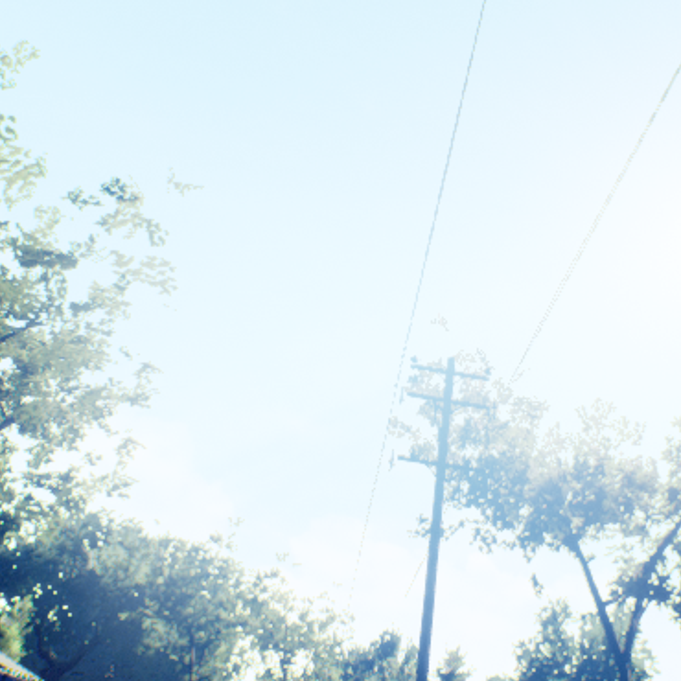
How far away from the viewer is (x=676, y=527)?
20579mm

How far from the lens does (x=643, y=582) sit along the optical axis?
19802 millimetres

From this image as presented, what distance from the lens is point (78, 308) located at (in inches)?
954

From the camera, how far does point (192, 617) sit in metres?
62.6

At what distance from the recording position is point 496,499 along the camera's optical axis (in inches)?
806

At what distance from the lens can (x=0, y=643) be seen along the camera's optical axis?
277 feet

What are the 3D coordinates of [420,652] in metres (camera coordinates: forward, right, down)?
(11.15, 1.64, 5.90)

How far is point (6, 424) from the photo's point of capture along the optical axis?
91.6 ft

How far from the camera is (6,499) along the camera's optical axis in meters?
24.3

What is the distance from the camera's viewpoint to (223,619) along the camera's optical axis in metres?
61.8
